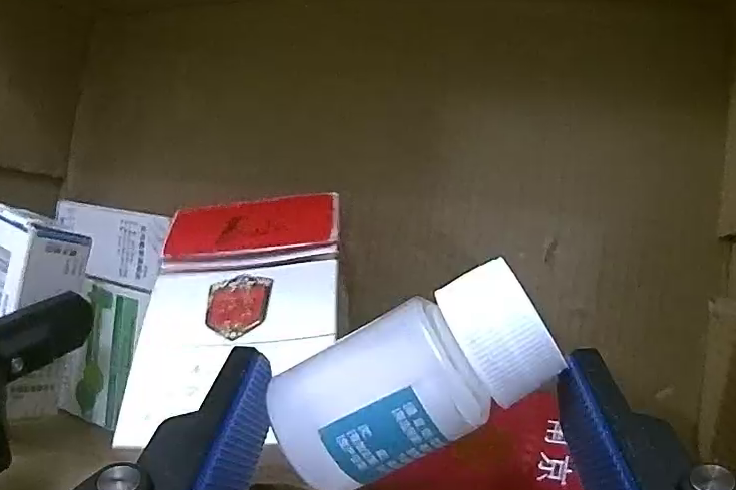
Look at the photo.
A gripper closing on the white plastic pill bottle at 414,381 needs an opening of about 3 centimeters.
